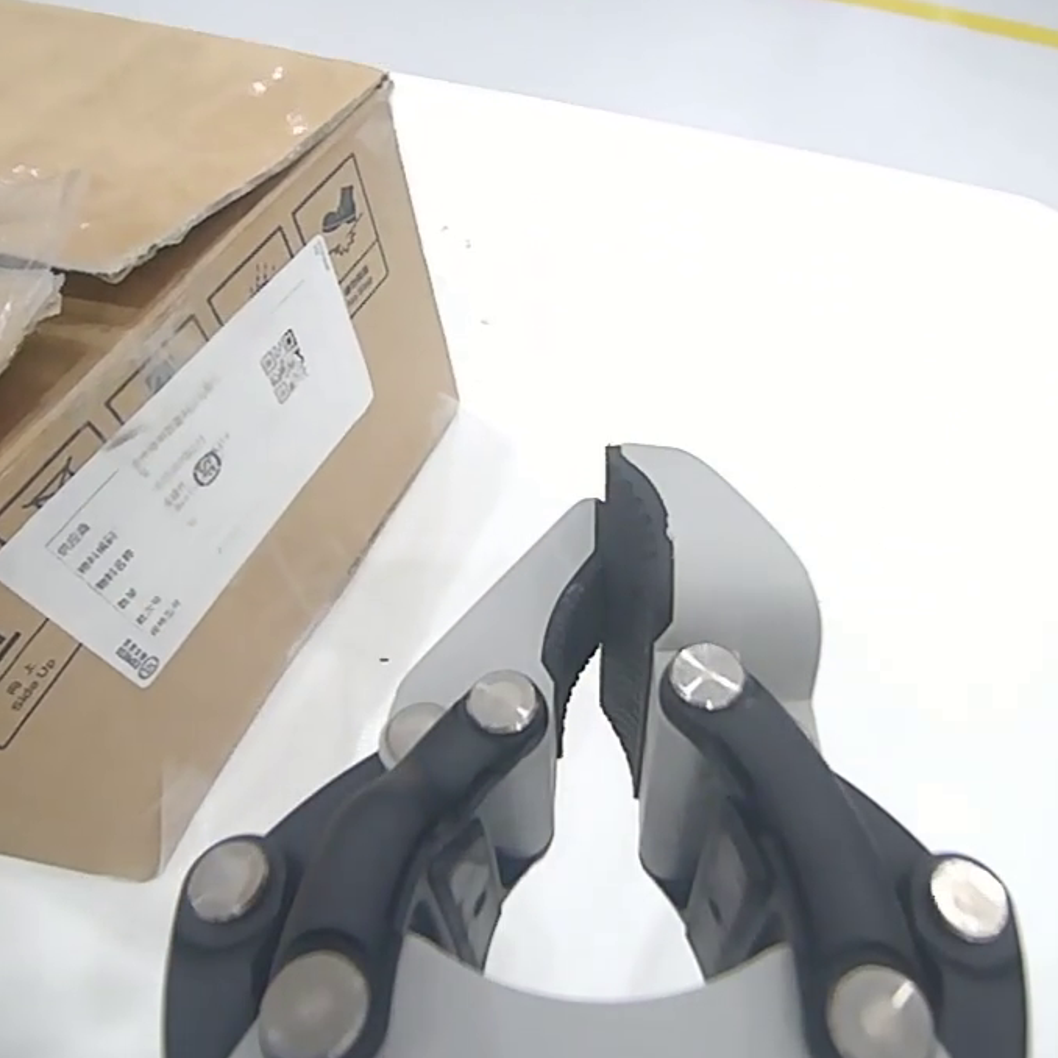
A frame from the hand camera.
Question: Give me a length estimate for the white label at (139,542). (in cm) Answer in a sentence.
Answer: The actual length of the white label at (139,542) is close to 12.5 centimeters.

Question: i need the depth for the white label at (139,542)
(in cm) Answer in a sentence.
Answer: Measured from the camera, the white label at (139,542) is 20.1 centimeters away.

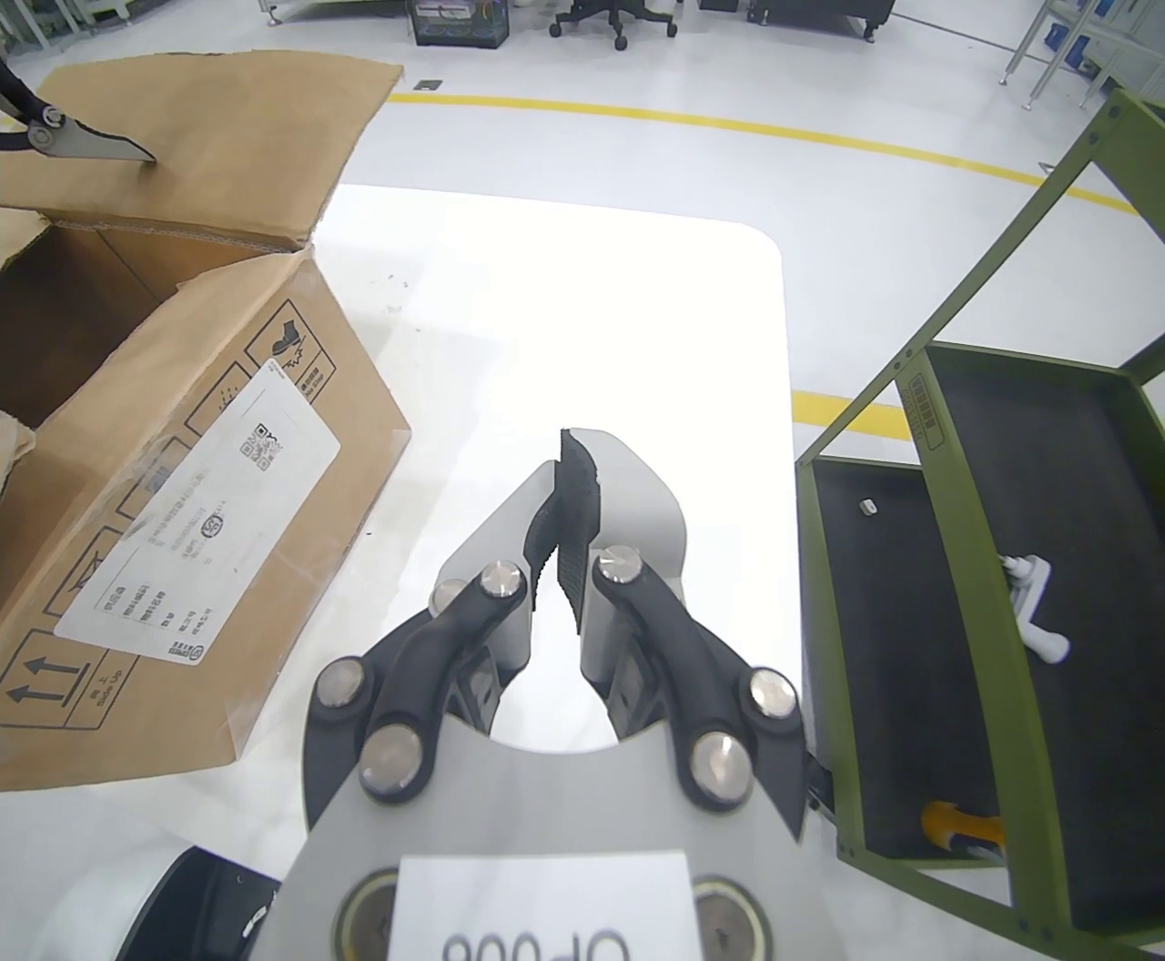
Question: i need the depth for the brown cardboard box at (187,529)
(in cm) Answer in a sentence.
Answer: Measured from the camera, the brown cardboard box at (187,529) is 17.7 centimeters away.

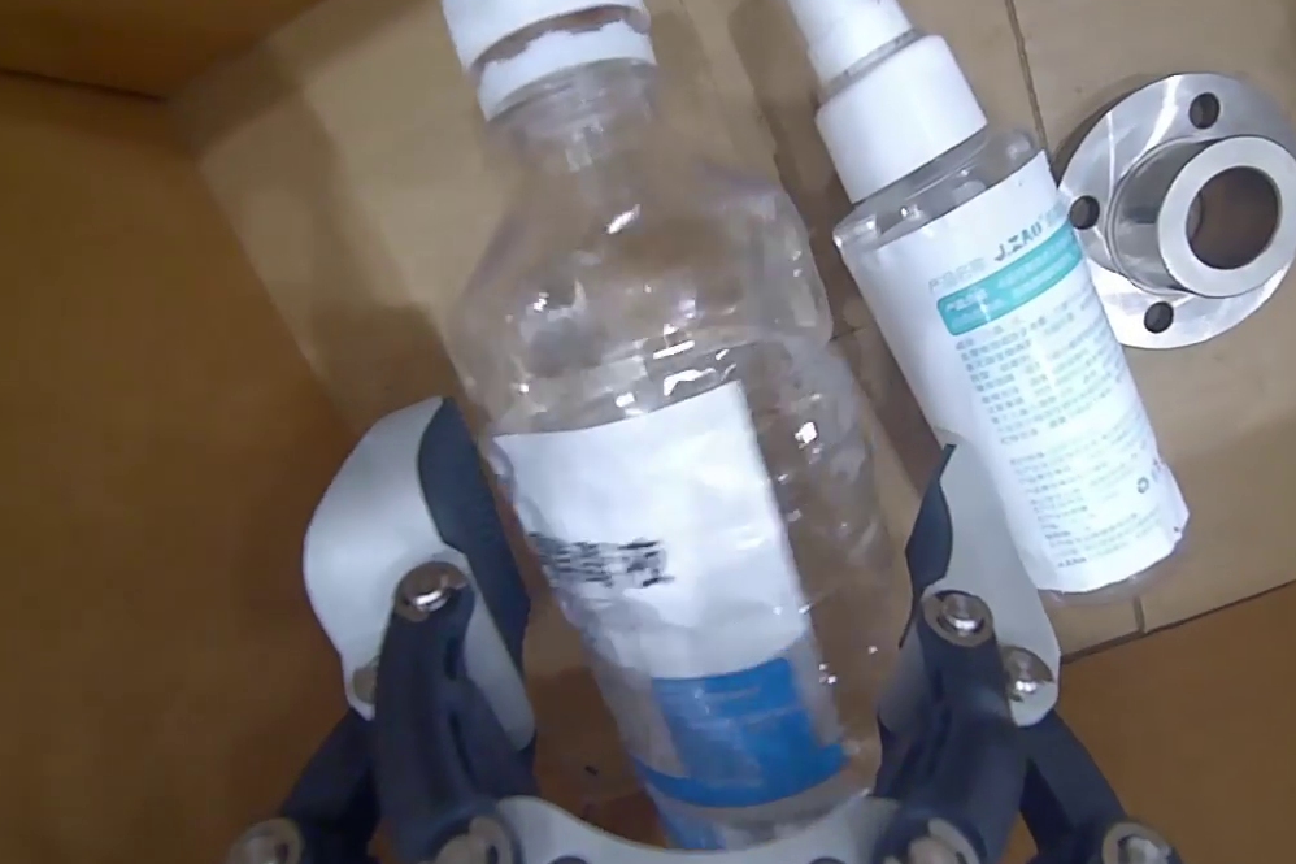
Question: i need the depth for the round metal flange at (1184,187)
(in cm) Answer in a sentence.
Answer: Measured from the camera, the round metal flange at (1184,187) is 11.6 centimeters away.

